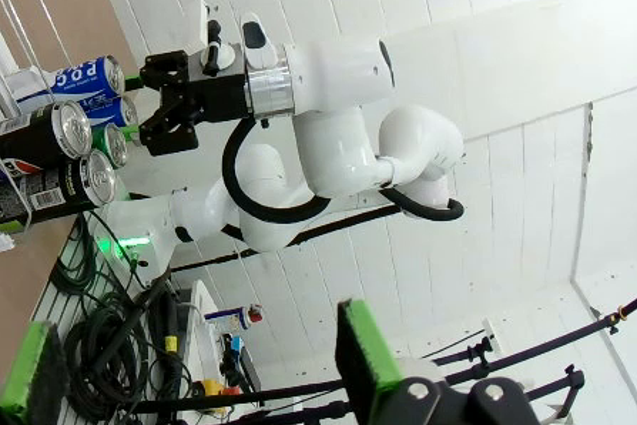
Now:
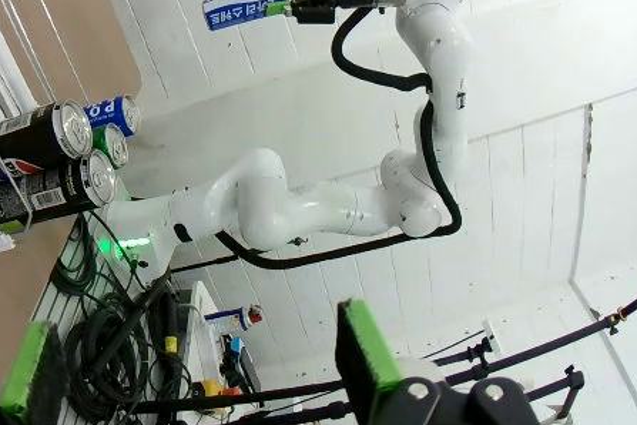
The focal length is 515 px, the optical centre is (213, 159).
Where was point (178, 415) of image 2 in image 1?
[179, 415]
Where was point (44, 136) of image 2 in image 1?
[44, 136]
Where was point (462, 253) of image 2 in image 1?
[462, 252]
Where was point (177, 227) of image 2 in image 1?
[178, 229]
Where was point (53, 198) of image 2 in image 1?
[53, 199]
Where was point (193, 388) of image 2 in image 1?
[193, 388]
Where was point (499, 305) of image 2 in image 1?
[499, 305]
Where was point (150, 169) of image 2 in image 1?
[149, 168]
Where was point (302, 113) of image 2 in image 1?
hidden
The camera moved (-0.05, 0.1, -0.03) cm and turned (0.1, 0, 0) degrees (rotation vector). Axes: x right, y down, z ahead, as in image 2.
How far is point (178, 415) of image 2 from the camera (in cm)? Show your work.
In image 1: (179, 415)
Lens distortion: too large to triangulate
Estimated depth: about 104.9 cm
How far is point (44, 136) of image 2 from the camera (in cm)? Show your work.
In image 1: (44, 136)
Lens distortion: small
With the camera's turn undone = (44, 136) rotated by (-0.1, 0, 0) degrees = (44, 137)
Parallax in y = 137 - 136 = 1 px, too small to triangulate
Estimated depth: about 43.6 cm
